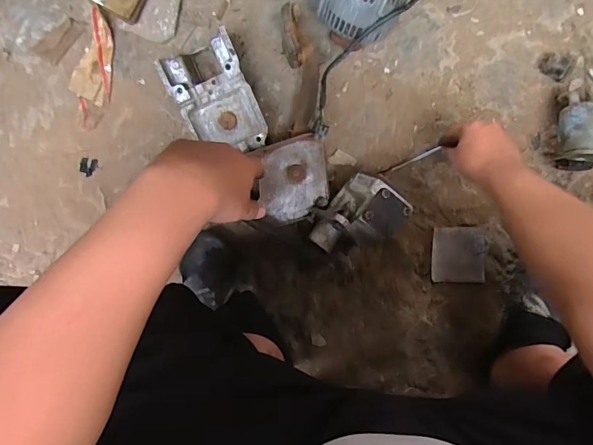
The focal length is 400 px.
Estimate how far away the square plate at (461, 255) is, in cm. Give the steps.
Opposite edges: (458, 227), (458, 282)
Physical span ~ 10.2 cm
Span in pixels = 282 - 227 = 55 px
Depth = focal length * physical span / span in pixels = 400 * 10.2 / 55 = 74.2 cm
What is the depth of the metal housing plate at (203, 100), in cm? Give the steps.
Opposite edges: (211, 39), (259, 148)
Physical span ~ 21.2 cm
Span in pixels = sqrt((259 - 211)**2 + (148 - 39)**2) = 119 px
Depth = focal length * physical span / span in pixels = 400 * 21.2 / 119 = 71.3 cm
